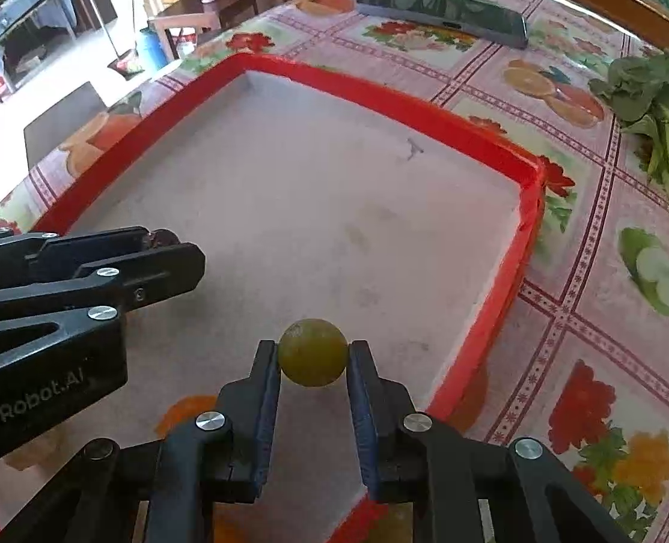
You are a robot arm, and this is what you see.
[request] checking depth order, point [363, 406] or point [573, 104] nearer the camera?
[reply] Point [363, 406]
[request] Locate the tray with one point. Answer 'missing' if you can't see it.
[reply] [516, 253]
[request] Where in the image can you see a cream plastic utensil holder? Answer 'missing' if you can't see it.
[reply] missing
[request] Give me the depth of point [45, 383].
[reply] Around 51 millimeters
